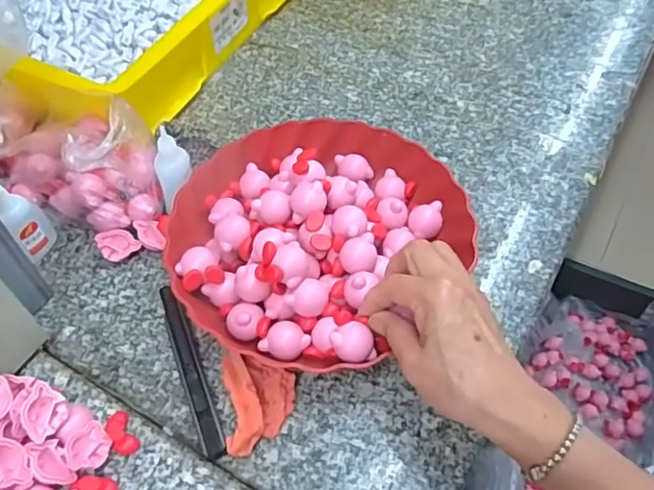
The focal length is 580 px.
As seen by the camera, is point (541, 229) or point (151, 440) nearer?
point (151, 440)

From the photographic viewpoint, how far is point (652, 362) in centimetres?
121.1

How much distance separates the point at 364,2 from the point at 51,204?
47.1 centimetres

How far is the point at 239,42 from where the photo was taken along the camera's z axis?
2.290ft

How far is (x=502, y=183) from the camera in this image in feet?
1.831

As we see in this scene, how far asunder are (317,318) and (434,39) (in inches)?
16.90

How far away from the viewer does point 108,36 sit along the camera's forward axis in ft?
2.205

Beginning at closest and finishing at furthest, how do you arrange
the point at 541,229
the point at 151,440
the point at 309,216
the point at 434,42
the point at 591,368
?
the point at 151,440 < the point at 309,216 < the point at 541,229 < the point at 434,42 < the point at 591,368

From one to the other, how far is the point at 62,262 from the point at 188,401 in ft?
0.606

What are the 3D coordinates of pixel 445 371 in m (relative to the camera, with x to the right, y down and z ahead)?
(0.070, 0.074, 0.339)

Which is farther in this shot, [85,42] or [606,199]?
[606,199]

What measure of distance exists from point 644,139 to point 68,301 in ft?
6.120

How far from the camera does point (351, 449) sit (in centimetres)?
40.7

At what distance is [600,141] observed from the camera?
23.26 inches

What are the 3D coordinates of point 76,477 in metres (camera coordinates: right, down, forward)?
(-0.168, 0.157, 0.388)

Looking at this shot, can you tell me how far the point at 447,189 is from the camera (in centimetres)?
50.1

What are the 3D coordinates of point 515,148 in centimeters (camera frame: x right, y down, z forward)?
(19.2, -9.9, 58.8)

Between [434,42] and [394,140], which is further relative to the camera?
[434,42]

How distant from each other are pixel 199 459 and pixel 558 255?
13.39 inches

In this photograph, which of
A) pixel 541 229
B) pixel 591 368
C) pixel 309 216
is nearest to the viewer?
pixel 309 216

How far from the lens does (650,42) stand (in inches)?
27.68

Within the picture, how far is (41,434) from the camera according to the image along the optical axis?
38.5cm

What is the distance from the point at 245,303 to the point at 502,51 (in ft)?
1.508
